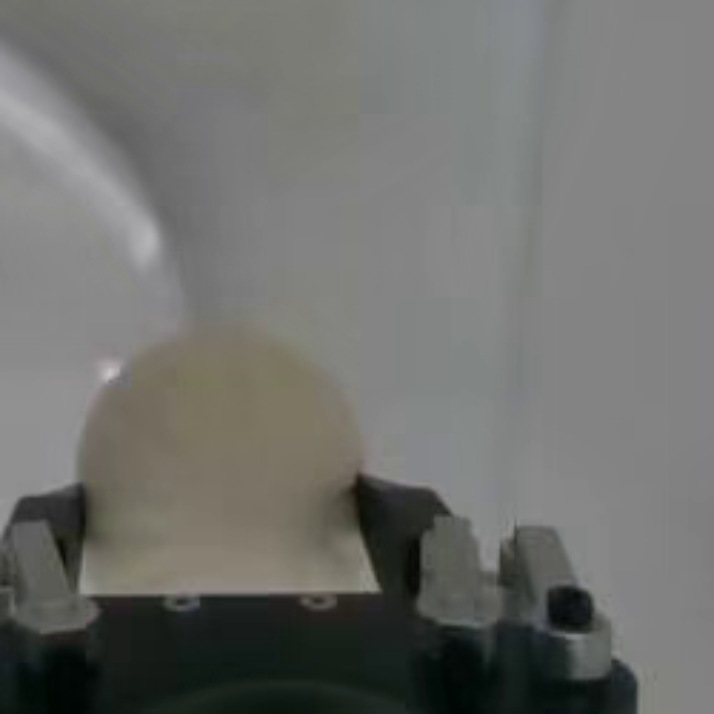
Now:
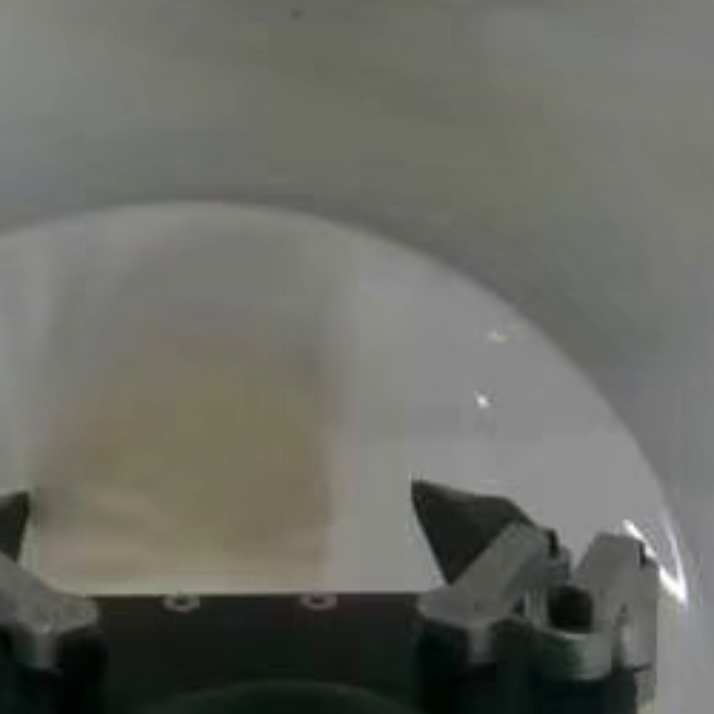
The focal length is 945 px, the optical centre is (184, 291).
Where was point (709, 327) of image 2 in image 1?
[231, 116]
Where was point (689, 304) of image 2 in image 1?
[214, 96]
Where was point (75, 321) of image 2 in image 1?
out of view
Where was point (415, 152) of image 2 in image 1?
out of view
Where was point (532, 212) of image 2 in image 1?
[79, 10]
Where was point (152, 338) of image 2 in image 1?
out of view
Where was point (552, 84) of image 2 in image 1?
out of view
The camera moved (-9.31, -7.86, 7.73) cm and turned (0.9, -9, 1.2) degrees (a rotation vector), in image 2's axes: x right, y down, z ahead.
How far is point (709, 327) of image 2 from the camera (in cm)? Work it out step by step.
In image 1: (231, 116)
Lens distortion: small
Without the rotation = (231, 116) rotated by (-0.9, 9, -1.2) degrees = (378, 125)
Disparity in x = 378 - 709 = -331 px
Pixels from centre = 378 - 184 = 194 px
Depth = (focal length × move right - pixels from centre × move ahead) / disparity = (945 × (-9.31) - 194 × 7.73) / (-331) = (-8797.95 - 1499.62) / (-331) = -10297.57 / (-331) = 31.1 cm
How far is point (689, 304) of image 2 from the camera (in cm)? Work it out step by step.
In image 1: (214, 96)
Lens distortion: small
Without the rotation = (214, 96) rotated by (-0.9, 9, -1.2) degrees = (360, 106)
Disparity in x = 360 - 689 = -329 px
Pixels from centre = 360 - 184 = 176 px
Depth = (focal length × move right - pixels from centre × move ahead) / disparity = (945 × (-9.31) - 176 × 7.73) / (-329) = (-8797.95 - 1360.48) / (-329) = -10158.43 / (-329) = 30.9 cm
